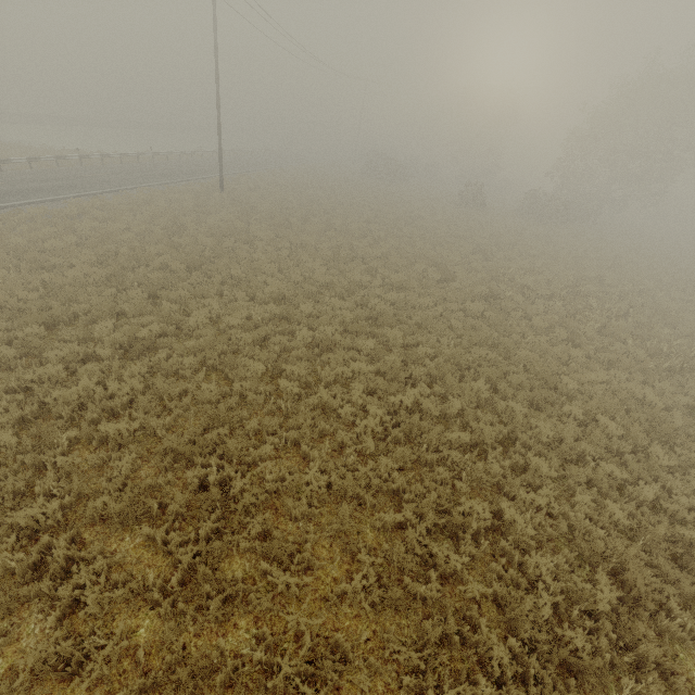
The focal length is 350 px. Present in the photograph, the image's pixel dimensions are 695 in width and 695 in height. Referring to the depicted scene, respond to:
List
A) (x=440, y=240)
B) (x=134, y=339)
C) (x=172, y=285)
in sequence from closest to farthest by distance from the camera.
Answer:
(x=134, y=339) < (x=172, y=285) < (x=440, y=240)

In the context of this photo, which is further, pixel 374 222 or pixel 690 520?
pixel 374 222

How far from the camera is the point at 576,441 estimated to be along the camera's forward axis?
895cm

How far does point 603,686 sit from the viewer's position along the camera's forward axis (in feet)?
14.7

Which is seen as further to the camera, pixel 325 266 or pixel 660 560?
pixel 325 266

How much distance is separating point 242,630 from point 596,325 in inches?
620

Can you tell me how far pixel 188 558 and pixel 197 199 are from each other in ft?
78.6

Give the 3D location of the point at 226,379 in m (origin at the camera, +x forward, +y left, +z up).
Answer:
(9.16, 3.19, -0.84)

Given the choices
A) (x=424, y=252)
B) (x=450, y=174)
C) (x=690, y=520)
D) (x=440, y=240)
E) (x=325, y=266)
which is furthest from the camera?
(x=450, y=174)

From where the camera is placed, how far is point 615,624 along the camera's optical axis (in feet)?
17.4

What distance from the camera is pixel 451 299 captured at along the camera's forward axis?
48.6 ft

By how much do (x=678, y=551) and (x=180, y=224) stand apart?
2199cm

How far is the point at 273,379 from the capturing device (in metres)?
9.43

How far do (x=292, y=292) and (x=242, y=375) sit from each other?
5270mm

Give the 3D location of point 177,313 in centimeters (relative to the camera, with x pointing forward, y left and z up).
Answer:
(1109, 543, 109)

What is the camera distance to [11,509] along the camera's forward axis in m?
5.61

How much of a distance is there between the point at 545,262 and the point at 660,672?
21.4 metres

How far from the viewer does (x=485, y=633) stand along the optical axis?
15.9ft

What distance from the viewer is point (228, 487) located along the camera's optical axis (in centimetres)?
601

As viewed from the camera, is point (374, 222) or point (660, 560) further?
point (374, 222)

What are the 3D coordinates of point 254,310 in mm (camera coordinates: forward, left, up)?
(12023, 3213, 1296)

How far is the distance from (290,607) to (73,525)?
3.66 metres

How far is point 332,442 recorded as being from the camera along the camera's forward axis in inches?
310
